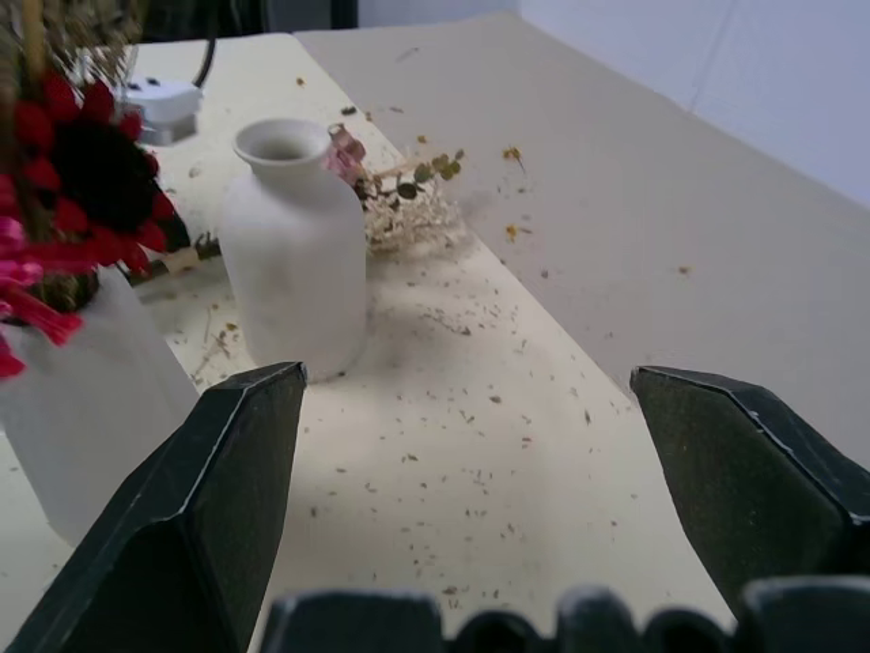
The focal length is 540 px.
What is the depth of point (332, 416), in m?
0.31
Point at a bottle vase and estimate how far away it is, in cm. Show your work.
Pixel: (294, 260)
Edges: (222, 252), (366, 248)
Size in the image = √((366 − 222)² + (252 − 248)²) = 144 px
True size ≈ 7.3 cm
Depth = focal length × true size ÷ size in the image = 540 × 7.3 ÷ 144 = 27.4 cm
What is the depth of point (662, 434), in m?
0.10
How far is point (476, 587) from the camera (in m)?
0.25
